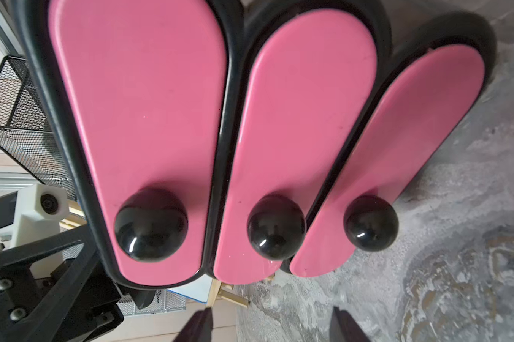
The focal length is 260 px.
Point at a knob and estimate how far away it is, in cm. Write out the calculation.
Location: (151, 222)
Edges: (126, 200), (176, 250)
Apparent size = √((176 − 126)² + (250 − 200)²) = 71 px
Actual size ≈ 2.9 cm
Depth = focal length × actual size ÷ apparent size = 260 × 2.9 ÷ 71 = 10.6 cm
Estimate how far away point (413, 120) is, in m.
0.12
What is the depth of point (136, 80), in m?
0.08
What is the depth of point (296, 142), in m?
0.11
